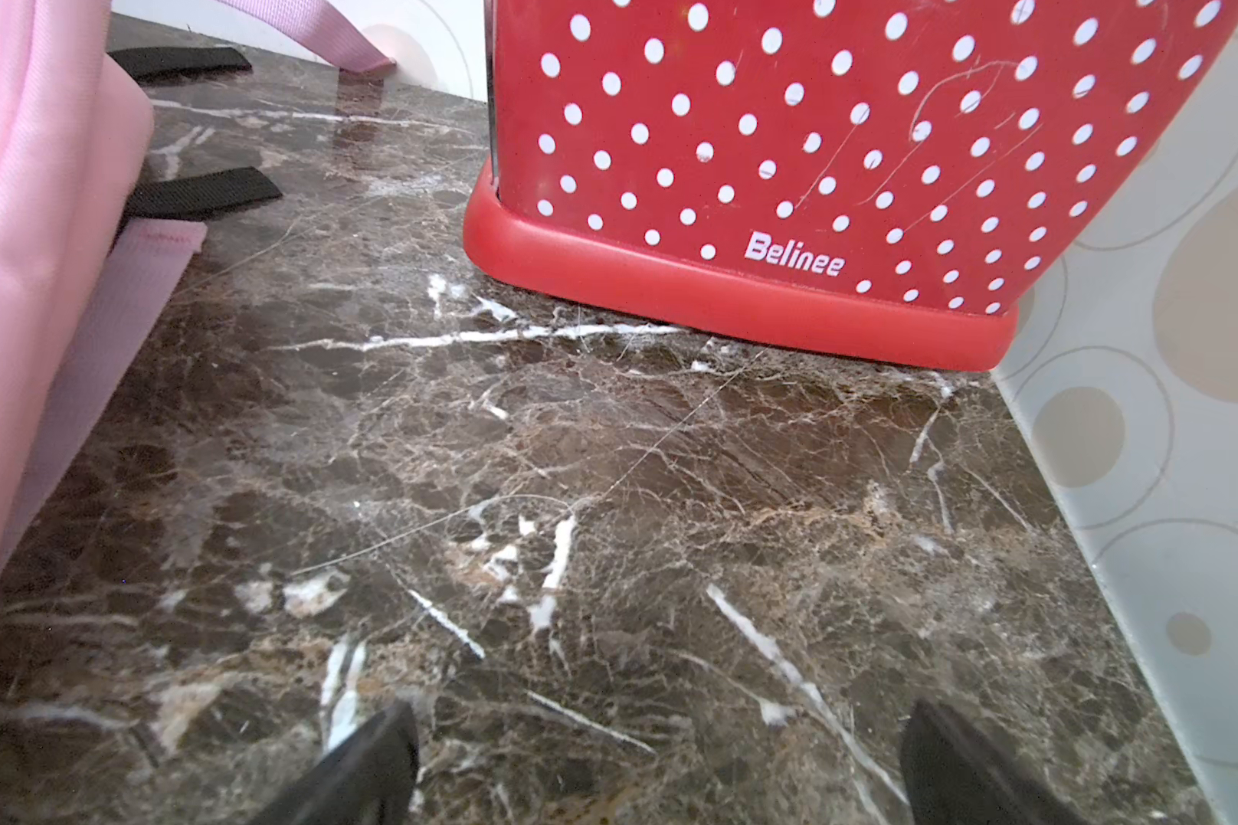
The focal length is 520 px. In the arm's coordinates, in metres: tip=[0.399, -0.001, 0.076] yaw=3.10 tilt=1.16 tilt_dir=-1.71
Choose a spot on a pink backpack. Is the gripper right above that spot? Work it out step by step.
Pink backpack: at (49, 295)
Spot straight below the gripper: (610, 788)
Gap right in the image ≈ -0.155 m
Gap up in the image ≈ 0.083 m
Image right, in the arm's axes = (cos(yaw), sin(yaw)) = (cos(3.10), sin(3.10)) = (-0.999, 0.042)
Image up, in the arm's axes = (-sin(yaw), cos(yaw)) = (-0.042, -0.999)
Move = gap right * image right + gap up * image up = -0.155 * (-0.999, 0.042) + 0.083 * (-0.042, -0.999) = (0.151, -0.089) m
Goal = tip + move = (0.399, -0.001) + (0.151, -0.089) = (0.550, -0.090) m
Distance to move = sqrt(0.151^2 + (-0.089)^2) = 0.175 m
Lined up (within 0.02 m)? 0.175 >= 0.02, so no
